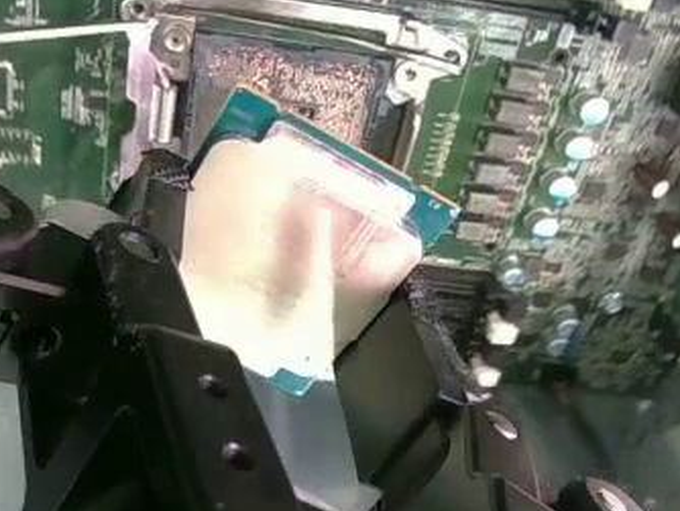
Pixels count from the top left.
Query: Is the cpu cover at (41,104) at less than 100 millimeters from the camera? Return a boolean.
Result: False
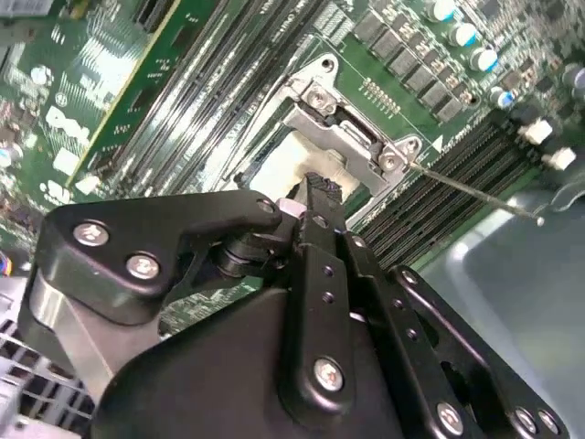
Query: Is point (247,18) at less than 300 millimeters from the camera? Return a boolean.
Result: True
